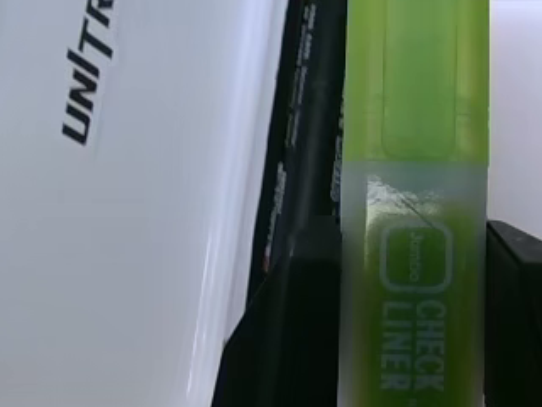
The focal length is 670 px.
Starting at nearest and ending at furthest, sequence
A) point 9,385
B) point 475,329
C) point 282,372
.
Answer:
point 282,372 → point 475,329 → point 9,385

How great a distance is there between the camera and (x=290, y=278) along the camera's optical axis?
0.305 ft

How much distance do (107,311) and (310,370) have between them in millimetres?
95

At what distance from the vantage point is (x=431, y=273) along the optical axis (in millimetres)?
100

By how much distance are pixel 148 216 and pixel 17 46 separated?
4.8 centimetres

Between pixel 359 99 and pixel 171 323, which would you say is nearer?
pixel 359 99

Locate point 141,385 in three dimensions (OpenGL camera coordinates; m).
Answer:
(-0.031, -0.045, -0.169)

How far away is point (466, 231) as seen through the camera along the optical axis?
101mm

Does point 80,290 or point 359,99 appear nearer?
point 359,99

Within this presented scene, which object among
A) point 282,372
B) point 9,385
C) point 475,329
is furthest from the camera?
point 9,385

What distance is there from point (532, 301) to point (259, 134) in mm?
109

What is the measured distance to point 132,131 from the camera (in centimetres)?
17.0

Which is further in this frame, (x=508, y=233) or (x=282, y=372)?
(x=508, y=233)

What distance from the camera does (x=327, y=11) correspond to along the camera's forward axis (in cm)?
18.4

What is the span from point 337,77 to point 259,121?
2.5 cm

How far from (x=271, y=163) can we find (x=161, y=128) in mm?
30

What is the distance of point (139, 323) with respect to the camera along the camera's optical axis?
169 mm

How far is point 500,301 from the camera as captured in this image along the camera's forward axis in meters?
0.097

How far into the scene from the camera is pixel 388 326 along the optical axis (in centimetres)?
10.0

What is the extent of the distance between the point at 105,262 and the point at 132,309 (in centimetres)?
1.4

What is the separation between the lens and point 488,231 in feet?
0.349

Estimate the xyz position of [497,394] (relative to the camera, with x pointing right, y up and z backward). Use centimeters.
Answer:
(3.4, -2.8, -9.4)

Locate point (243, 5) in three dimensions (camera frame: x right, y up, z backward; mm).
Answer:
(-7, 56, -191)
